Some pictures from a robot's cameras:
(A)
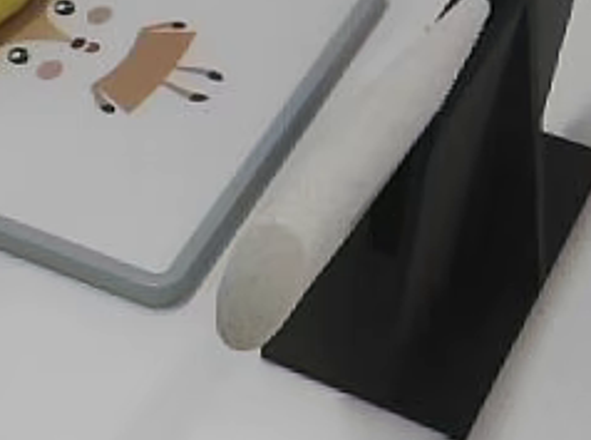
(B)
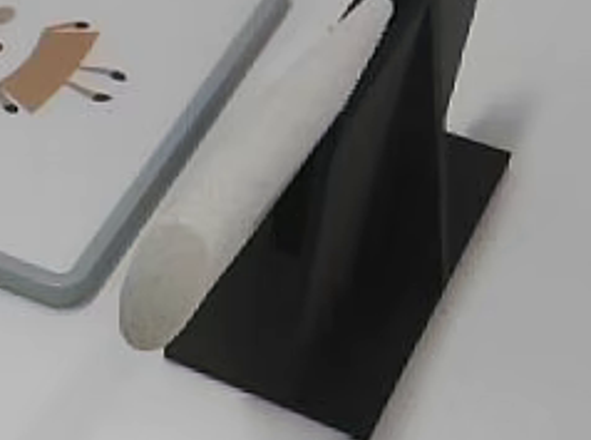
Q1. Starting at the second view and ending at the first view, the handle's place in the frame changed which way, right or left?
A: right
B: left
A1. A

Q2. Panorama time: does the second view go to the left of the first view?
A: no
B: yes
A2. A

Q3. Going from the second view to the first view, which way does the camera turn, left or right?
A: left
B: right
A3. A

